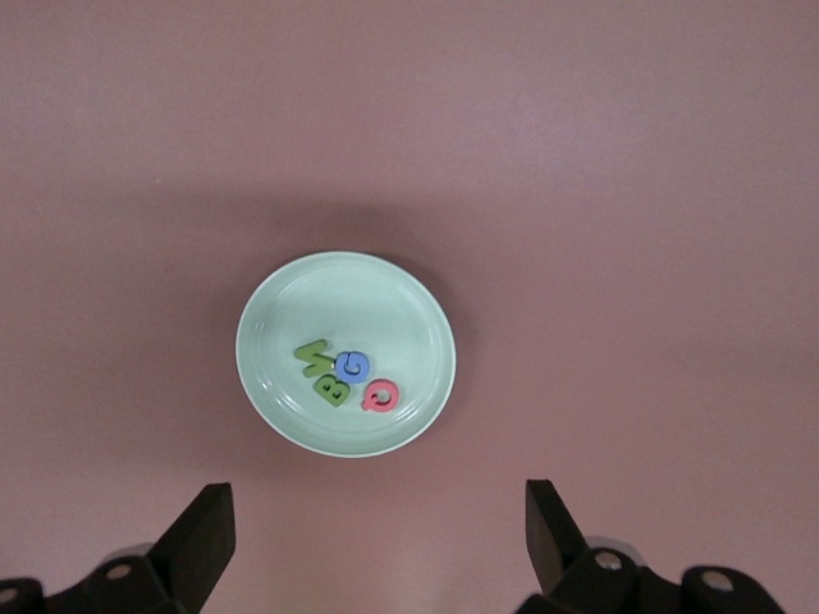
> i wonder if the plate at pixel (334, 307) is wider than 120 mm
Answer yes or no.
Yes
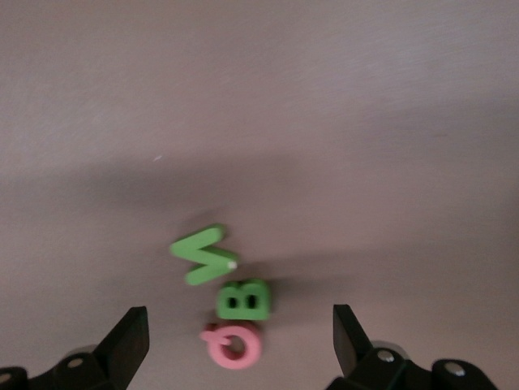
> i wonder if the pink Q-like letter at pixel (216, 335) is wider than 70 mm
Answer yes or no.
No
